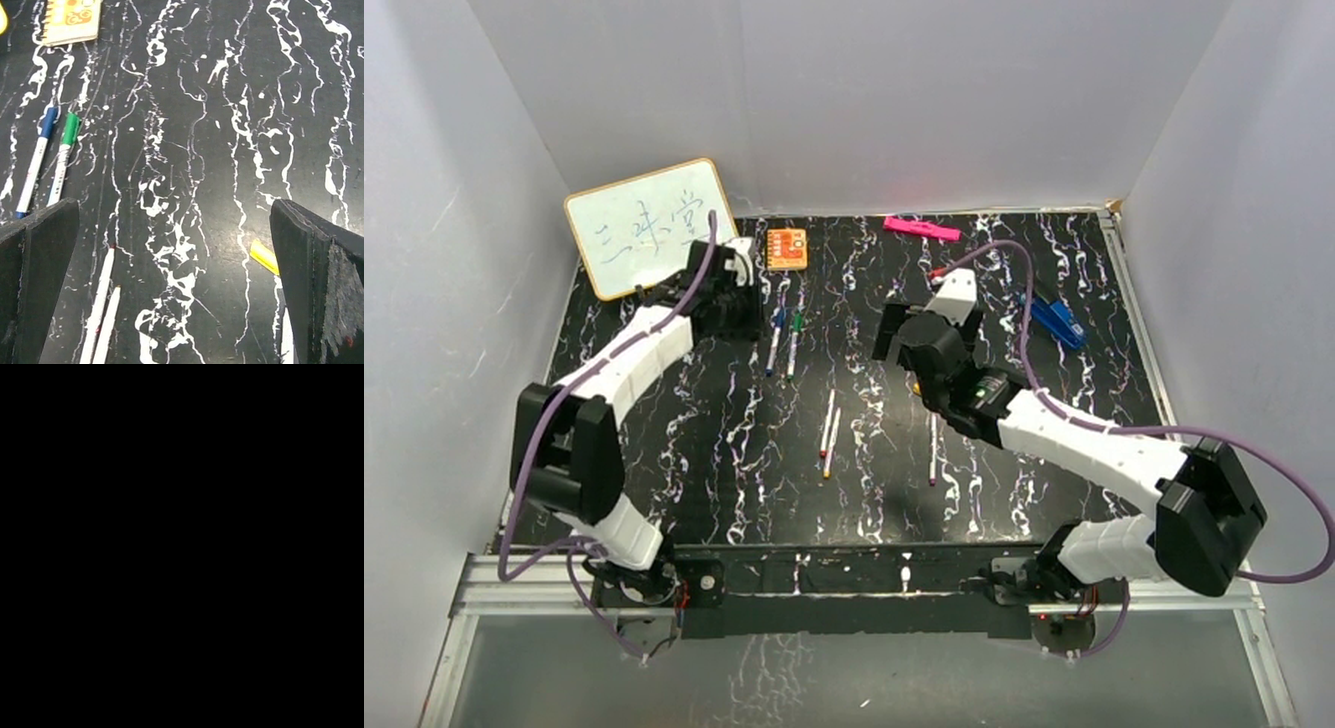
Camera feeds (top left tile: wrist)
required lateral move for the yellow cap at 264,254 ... right
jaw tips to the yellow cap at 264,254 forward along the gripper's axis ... 5 cm
